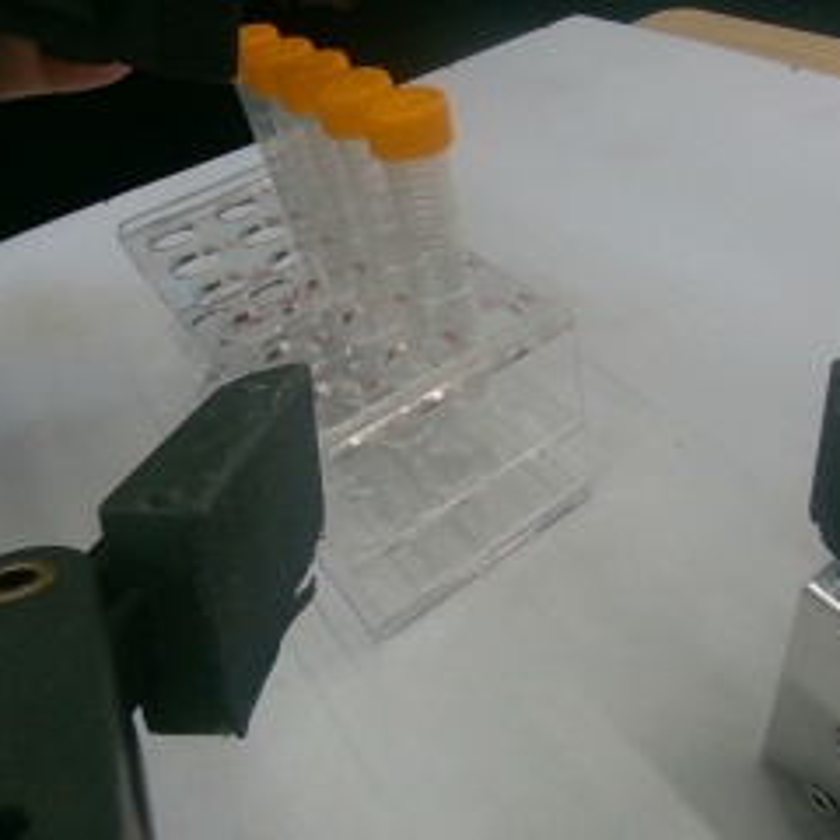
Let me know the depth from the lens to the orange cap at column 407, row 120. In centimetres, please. 17.6
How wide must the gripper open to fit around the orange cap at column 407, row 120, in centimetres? 2.0
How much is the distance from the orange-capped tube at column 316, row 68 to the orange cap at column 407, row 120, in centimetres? 5.0
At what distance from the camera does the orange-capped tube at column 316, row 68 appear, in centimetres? 20.7
